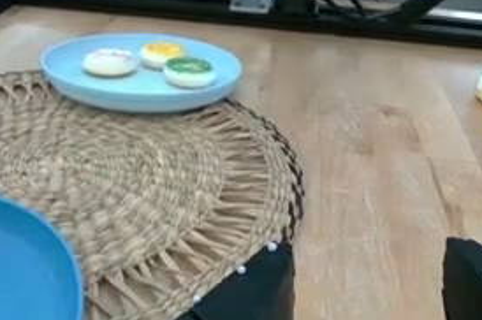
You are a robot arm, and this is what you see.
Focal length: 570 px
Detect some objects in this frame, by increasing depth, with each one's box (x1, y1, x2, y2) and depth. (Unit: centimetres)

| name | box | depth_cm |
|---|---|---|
| blue plate | [42, 33, 241, 113] | 52.7 |
| small decorated cookie | [164, 56, 216, 88] | 54.0 |
| small decorated cookie | [83, 49, 135, 77] | 54.0 |
| green frosted donut | [165, 56, 213, 74] | 55.2 |
| small decorated cookie | [141, 40, 185, 69] | 56.5 |

